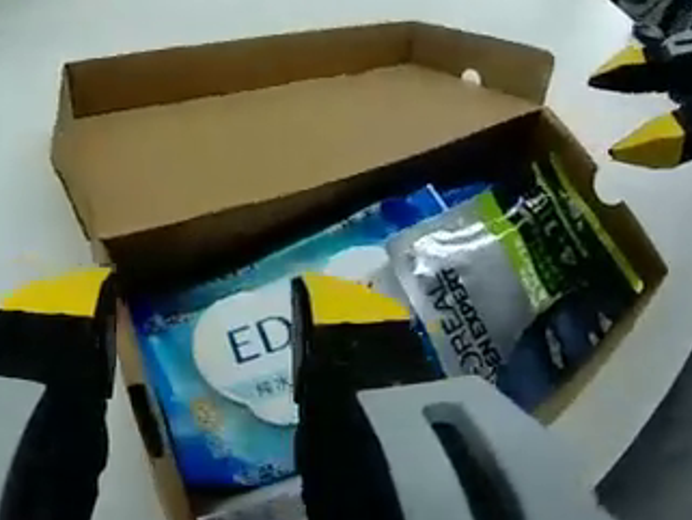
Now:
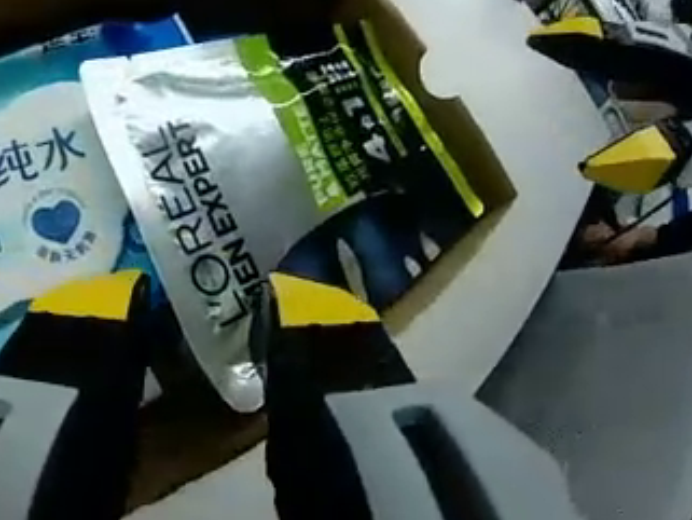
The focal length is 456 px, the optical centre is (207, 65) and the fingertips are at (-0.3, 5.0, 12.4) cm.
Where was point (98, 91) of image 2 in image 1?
[397, 256]
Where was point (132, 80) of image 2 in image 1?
[416, 243]
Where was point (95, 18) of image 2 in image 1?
[375, 197]
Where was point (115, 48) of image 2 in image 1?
[396, 220]
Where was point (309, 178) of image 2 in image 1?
[527, 289]
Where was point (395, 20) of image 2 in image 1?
[574, 147]
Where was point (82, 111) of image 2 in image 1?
[377, 267]
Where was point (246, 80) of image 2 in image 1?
[482, 227]
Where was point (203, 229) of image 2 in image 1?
[467, 336]
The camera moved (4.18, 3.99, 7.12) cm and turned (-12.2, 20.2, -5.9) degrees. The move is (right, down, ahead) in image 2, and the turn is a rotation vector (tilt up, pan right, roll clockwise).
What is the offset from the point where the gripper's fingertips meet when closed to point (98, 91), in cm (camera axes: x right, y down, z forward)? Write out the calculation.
In image 1: (397, 256)
Lens distortion: too large to triangulate
Depth by eye ≈ 14.2 cm
Right of the camera = (x - centre x) · depth / focal length = (98 - 207) · 14.2 / 456 = -3.4 cm
Down from the camera = (y - centre y) · depth / focal length = (91 - 65) · 14.2 / 456 = 0.8 cm
From the fingertips = (right, down, depth) - fingertips = (-3.4, 0.8, 14.2) - (-0.3, 5.0, 12.4) = (-3.1, -4.2, 1.8) cm
Would the fingertips close on that exact spot? no
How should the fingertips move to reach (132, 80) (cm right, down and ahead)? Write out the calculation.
In image 1: (416, 243)
Lens distortion: too large to triangulate
Depth by eye ≈ 14.8 cm
Right of the camera = (x - centre x) · depth / focal length = (132 - 207) · 14.8 / 456 = -2.4 cm
Down from the camera = (y - centre y) · depth / focal length = (80 - 65) · 14.8 / 456 = 0.5 cm
From the fingertips = (right, down, depth) - fingertips = (-2.4, 0.5, 14.8) - (-0.3, 5.0, 12.4) = (-2.1, -4.5, 2.4) cm
Would the fingertips close on that exact spot? no
